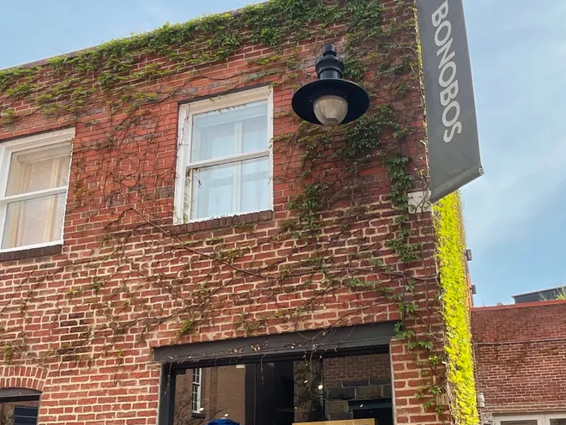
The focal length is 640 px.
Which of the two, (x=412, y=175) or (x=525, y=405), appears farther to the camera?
(x=525, y=405)

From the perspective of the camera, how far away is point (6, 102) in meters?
8.37

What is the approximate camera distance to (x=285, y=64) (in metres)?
6.92

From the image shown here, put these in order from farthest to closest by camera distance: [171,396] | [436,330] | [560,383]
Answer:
[560,383] > [171,396] > [436,330]

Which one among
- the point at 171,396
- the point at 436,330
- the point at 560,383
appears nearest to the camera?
the point at 436,330

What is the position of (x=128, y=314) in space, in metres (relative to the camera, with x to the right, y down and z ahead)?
(-1.56, 1.03, 6.66)

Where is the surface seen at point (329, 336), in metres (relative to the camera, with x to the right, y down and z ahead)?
(0.43, 1.12, 5.78)

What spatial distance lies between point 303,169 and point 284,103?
2.81ft

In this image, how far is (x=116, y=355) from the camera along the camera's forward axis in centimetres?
656

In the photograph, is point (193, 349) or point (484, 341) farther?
point (484, 341)

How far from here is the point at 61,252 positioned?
285 inches

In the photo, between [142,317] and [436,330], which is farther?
[142,317]

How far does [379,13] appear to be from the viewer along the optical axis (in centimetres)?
659

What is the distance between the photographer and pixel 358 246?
19.4ft

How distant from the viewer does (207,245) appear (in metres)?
6.53

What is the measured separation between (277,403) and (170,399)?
112 cm

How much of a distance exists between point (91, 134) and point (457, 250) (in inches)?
176

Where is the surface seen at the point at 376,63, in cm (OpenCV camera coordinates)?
(96, -151, 644)

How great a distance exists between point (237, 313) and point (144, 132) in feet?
8.16

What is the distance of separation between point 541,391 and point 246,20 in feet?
35.2

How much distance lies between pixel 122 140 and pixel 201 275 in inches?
80.0

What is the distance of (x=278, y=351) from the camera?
5.95 m

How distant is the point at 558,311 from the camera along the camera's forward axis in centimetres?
1421
